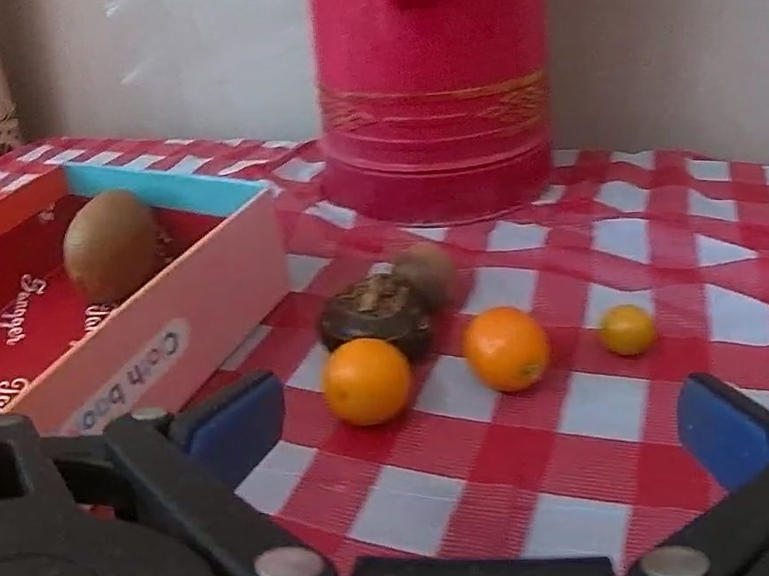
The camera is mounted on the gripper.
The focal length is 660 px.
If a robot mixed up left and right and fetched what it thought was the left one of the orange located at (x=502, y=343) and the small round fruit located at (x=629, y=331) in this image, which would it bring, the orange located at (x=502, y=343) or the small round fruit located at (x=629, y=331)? the small round fruit
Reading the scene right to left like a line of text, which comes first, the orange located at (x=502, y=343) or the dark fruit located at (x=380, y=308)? the orange
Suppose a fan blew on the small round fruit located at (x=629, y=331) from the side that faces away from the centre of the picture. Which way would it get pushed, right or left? left
